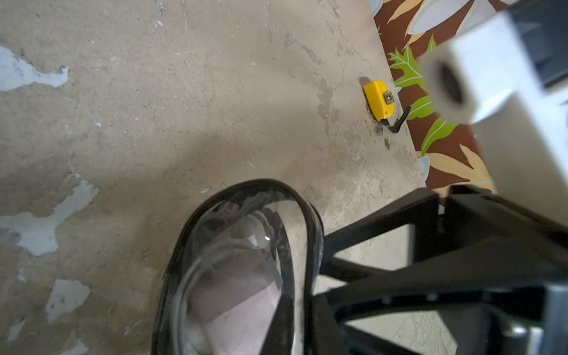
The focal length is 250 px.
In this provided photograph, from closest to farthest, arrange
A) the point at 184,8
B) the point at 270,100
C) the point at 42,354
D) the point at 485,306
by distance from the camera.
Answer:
the point at 485,306 < the point at 42,354 < the point at 184,8 < the point at 270,100

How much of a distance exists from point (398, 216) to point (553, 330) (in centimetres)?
7.1

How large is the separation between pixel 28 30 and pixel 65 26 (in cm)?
1.5

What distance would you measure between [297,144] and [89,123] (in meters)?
0.16

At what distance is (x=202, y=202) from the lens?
0.545ft

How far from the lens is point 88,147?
0.13 m

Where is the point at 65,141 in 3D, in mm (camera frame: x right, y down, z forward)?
(-104, -16, 128)

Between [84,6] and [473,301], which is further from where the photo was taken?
[84,6]

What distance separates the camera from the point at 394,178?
0.39m

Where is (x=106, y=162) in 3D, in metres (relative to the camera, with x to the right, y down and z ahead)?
(-0.091, -0.007, 0.137)

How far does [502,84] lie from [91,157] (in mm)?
182

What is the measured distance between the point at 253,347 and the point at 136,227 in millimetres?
84

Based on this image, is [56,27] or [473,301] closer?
[473,301]

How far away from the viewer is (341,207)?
0.27 meters

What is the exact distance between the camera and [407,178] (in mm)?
431

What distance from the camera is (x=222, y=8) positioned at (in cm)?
22.0

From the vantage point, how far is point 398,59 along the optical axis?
0.57 metres

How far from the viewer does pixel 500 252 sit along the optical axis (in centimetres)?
8.1

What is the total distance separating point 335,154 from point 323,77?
9.8 cm

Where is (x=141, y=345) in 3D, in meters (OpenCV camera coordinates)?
(-0.068, 0.075, 0.130)

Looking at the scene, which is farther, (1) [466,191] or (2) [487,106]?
(1) [466,191]

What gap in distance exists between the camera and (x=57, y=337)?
0.11m

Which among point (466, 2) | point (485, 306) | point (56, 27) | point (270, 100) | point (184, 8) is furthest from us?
point (466, 2)
